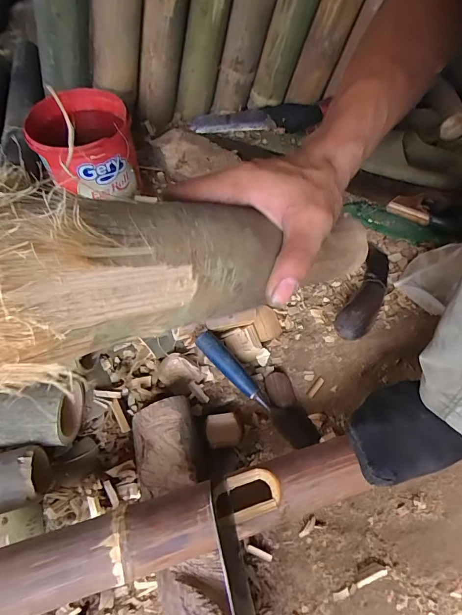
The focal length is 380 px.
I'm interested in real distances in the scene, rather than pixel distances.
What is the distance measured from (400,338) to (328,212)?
36.3cm

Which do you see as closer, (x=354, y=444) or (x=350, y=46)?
(x=354, y=444)

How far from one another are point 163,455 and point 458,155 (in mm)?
761

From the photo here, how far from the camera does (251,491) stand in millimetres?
350

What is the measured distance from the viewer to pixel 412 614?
368 millimetres

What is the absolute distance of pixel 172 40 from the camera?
25.36 inches

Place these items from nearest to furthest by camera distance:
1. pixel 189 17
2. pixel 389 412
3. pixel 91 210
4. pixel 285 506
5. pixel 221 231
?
1. pixel 91 210
2. pixel 221 231
3. pixel 285 506
4. pixel 389 412
5. pixel 189 17

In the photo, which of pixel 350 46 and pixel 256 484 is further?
pixel 350 46

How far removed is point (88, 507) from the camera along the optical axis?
40.6cm

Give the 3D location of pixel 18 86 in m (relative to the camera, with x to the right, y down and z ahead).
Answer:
(-0.414, -0.431, 0.736)

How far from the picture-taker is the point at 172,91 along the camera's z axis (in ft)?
2.362

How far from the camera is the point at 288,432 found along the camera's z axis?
44.8 cm

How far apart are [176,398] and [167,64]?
595 mm

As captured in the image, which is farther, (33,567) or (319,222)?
(33,567)

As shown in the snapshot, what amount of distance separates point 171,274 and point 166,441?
0.918 ft

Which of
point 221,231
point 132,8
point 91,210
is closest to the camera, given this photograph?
point 91,210

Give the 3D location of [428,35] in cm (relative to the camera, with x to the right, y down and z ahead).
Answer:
(14.1, -19.5, 26.9)

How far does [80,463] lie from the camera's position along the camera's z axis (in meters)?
0.423

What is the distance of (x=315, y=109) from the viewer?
76.4cm

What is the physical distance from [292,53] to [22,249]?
2.563 feet

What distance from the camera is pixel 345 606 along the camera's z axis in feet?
1.210

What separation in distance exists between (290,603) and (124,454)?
0.228 meters

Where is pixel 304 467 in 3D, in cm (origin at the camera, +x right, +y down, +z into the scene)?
(7.0, 15.3, 36.1)
